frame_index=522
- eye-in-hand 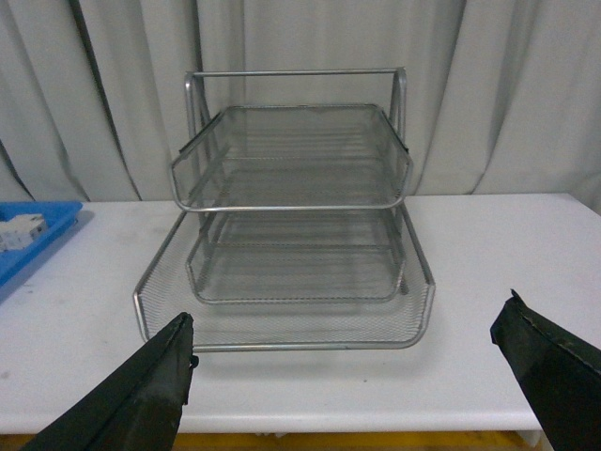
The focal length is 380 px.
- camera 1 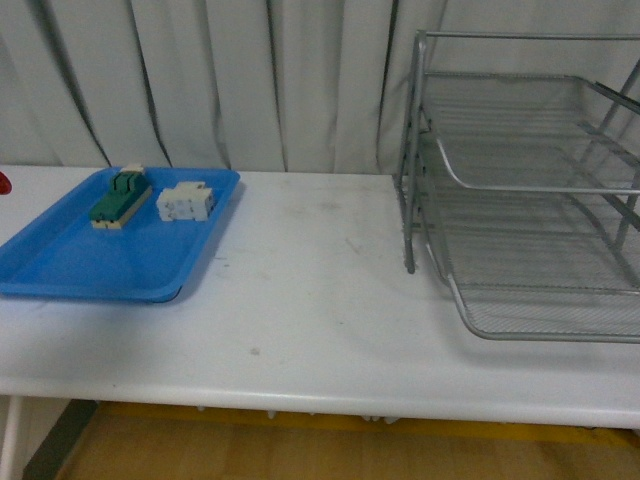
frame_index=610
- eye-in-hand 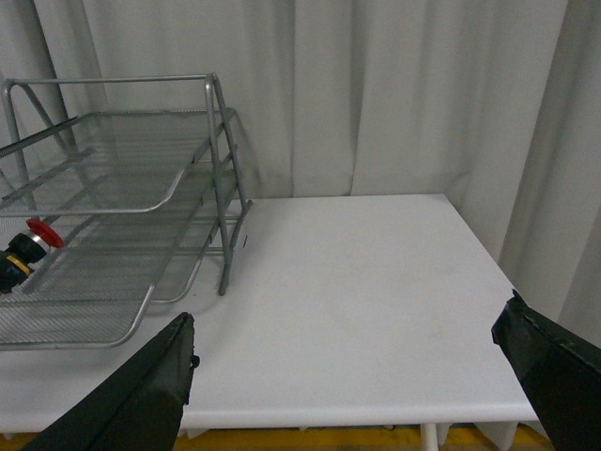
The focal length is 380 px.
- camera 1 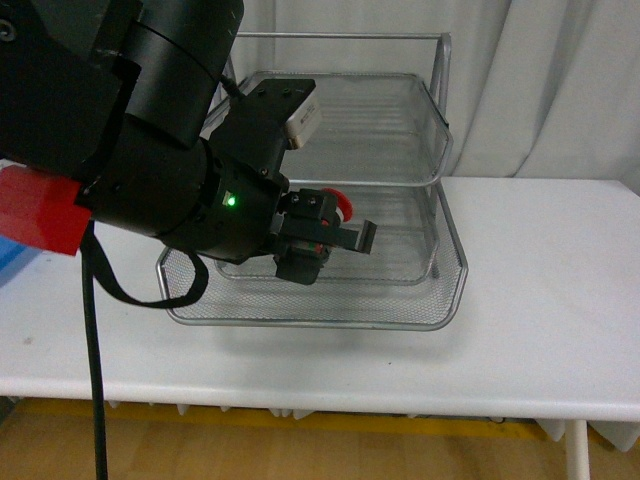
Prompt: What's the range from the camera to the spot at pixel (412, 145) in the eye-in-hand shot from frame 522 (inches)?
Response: 27.1

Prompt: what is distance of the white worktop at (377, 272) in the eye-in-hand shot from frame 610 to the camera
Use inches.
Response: 21.3

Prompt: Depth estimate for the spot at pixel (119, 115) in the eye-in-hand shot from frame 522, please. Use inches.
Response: 25.3

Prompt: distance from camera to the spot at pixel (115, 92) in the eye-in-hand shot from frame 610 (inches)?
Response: 24.7

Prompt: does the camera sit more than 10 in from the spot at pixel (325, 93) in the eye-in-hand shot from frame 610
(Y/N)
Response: Y

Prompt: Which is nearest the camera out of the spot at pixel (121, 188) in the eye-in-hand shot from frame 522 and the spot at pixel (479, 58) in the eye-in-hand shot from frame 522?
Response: spot at pixel (479, 58) in the eye-in-hand shot from frame 522

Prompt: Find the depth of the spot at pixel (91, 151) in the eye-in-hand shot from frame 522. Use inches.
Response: 26.7

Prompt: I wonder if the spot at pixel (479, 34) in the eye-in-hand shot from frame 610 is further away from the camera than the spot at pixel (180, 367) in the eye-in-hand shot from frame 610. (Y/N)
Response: Y

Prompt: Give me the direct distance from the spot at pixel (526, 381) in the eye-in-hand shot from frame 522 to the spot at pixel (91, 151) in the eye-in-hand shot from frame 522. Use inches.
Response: 29.7

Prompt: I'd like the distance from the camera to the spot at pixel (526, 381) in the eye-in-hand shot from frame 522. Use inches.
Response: 3.5

